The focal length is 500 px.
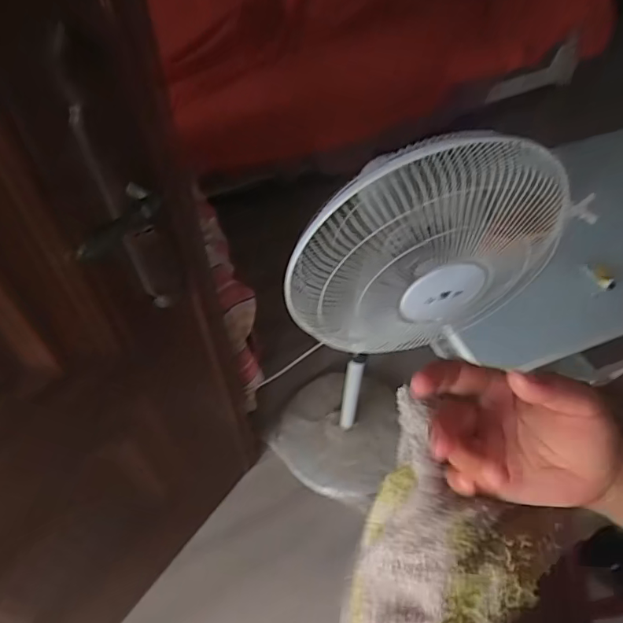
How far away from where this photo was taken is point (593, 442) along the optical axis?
290 mm

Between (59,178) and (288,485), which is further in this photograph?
(288,485)

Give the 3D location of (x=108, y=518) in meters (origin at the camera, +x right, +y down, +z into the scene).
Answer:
(-0.395, 0.403, 0.964)

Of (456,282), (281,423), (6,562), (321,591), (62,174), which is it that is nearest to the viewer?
(62,174)

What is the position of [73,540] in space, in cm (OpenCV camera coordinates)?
(-43.7, 42.0, 91.2)

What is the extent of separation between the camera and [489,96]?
2.232m

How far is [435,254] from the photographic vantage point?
624 mm

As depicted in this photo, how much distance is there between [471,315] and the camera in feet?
2.608

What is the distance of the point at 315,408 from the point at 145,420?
2.280 feet

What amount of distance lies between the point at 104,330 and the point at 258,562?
87.4 cm

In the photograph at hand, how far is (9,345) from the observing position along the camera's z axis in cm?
59.6

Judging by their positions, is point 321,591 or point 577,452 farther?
point 321,591

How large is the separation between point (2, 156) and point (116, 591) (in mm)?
1015

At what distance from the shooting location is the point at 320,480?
133.9 centimetres

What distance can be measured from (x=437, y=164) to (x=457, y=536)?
43.0 centimetres

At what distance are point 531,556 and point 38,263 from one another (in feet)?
1.905

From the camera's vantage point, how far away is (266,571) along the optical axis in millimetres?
1288

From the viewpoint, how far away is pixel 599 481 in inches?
11.75

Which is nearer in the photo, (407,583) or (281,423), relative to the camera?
(407,583)

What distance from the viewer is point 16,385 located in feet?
2.047

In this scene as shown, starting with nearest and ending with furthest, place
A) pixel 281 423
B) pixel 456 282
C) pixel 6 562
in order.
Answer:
pixel 456 282 → pixel 6 562 → pixel 281 423

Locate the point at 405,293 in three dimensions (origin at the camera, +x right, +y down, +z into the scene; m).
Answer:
(0.126, -0.025, 0.667)

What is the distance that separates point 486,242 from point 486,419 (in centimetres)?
38.1
